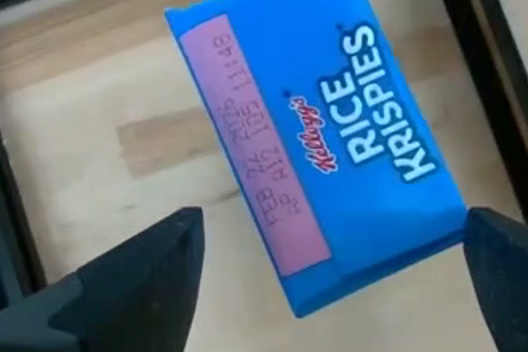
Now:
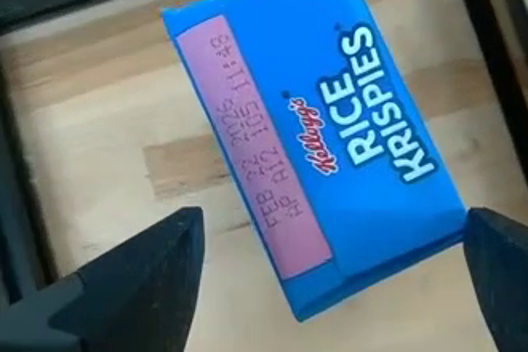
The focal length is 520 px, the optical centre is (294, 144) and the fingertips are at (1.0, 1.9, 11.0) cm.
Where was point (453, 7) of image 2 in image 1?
out of view
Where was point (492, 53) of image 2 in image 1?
[461, 23]
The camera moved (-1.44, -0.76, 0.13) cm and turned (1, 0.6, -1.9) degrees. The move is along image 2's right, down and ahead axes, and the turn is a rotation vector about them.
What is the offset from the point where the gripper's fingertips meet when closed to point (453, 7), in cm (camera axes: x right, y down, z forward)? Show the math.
Same point in image 1: out of view, so can't triangulate
Estimated depth ≈ 22.6 cm
Right of the camera = (x − centre x) × depth / focal length = (453 − 294) × 22.6 / 520 = 6.9 cm
Down from the camera = (y − centre y) × depth / focal length = (7 − 144) × 22.6 / 520 = -6.0 cm
From the fingertips = (right, down, depth) − fingertips = (6.9, -6.0, 22.6) − (1.0, 1.9, 11.0) = (5.9, -7.9, 11.6) cm
Would closing now pinch that exact spot? no
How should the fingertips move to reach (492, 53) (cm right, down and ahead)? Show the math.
Same point in image 1: (461, 23)
Lens distortion: small
Without the rotation = (461, 23) rotated by (-1, -0.6, 1.9) degrees = (458, 38)
Shift in x = 458 − 492 = -34 px
Pixels from centre = 458 − 294 = 164 px
Depth = (focal length × move right − pixels from centre × move ahead) / shift = (520 × (-1.44) − 164 × 0.13) / (-34) = (-748.8 − 21.32) / (-34) = -770.12 / (-34) = 22.7 cm
Right of the camera = (x − centre x) × depth / focal length = (492 − 294) × 22.7 / 520 = 8.6 cm
Down from the camera = (y − centre y) × depth / focal length = (53 − 144) × 22.7 / 520 = -4.0 cm
From the fingertips = (right, down, depth) − fingertips = (8.6, -4.0, 22.7) − (1.0, 1.9, 11.0) = (7.6, -5.9, 11.7) cm
Would closing now pinch that exact spot? no
